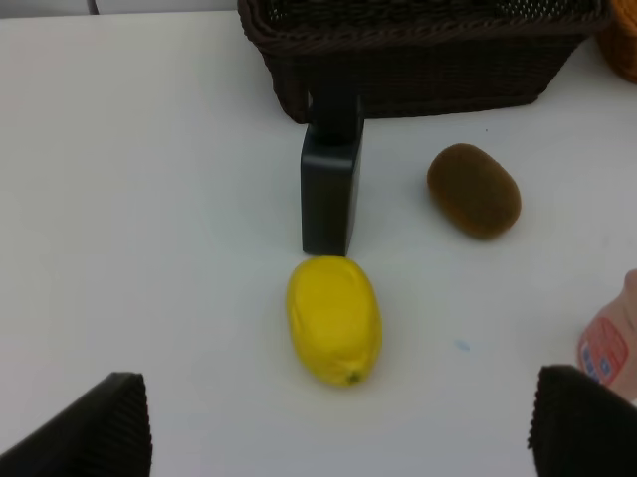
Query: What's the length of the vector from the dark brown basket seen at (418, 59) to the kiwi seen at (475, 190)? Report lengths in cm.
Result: That's roughly 11.2 cm.
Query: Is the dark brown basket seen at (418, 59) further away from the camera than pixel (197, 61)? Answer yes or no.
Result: No.
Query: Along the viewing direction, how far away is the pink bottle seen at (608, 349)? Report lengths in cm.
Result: 35.9 cm or so.
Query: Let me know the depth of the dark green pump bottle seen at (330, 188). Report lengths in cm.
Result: It's about 36.7 cm away.
